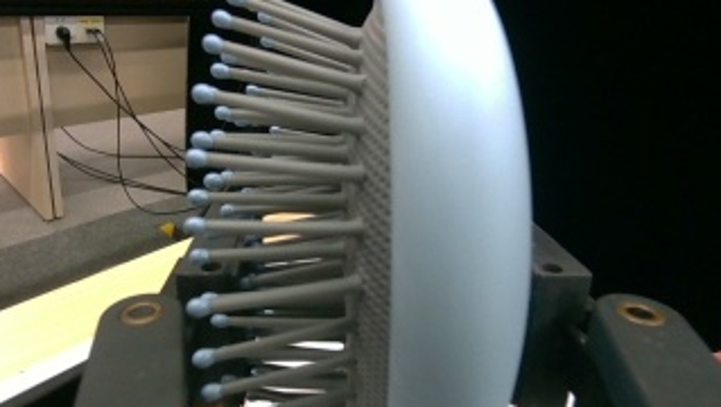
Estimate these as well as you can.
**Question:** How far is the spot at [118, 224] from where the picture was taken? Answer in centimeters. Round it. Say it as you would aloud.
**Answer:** one hundred sixty-five centimetres

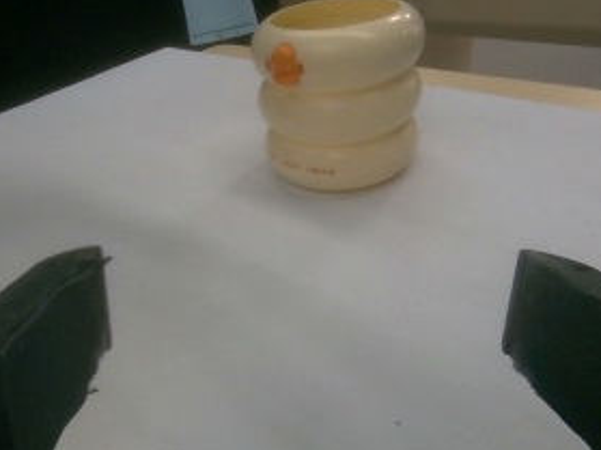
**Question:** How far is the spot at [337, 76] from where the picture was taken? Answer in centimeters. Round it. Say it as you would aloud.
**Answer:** twenty-six centimetres

